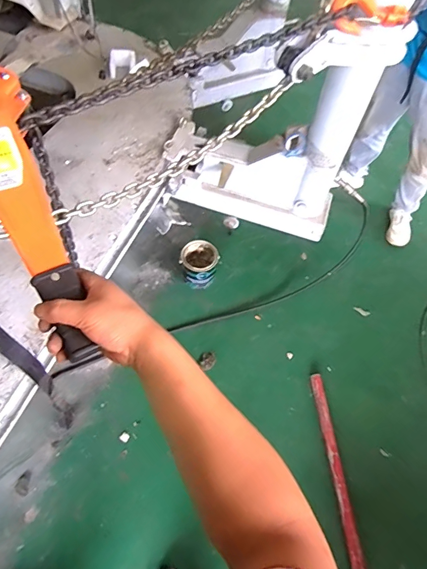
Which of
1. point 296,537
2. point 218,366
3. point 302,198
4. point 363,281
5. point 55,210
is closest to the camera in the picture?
point 296,537

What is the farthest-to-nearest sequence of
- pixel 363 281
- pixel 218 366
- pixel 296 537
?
pixel 363 281, pixel 218 366, pixel 296 537

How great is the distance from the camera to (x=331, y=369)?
5.406ft

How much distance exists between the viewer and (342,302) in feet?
5.83

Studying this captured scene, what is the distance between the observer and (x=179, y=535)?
1.31m

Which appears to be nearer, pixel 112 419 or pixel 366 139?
pixel 112 419

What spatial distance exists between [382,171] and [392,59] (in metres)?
1.25

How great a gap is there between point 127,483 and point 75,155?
3.896ft

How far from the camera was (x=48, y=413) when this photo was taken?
4.771ft

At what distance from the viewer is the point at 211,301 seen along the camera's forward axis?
5.783 feet

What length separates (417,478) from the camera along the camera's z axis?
145.9 centimetres

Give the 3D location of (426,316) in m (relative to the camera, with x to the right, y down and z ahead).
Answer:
(0.941, 0.139, 1.822)

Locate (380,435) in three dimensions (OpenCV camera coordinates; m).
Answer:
(0.615, 0.552, 1.536)

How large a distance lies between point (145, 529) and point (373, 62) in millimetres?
1527

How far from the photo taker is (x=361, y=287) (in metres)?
1.84

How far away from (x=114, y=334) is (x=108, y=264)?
917 millimetres

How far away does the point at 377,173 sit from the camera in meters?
2.18

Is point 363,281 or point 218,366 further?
point 363,281

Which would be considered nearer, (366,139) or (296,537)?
(296,537)

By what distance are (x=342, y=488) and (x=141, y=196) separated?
1.21m

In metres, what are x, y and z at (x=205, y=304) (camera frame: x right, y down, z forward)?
(-0.035, 0.083, 1.755)

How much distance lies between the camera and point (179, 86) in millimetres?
1705

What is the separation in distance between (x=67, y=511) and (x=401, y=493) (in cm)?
113.2
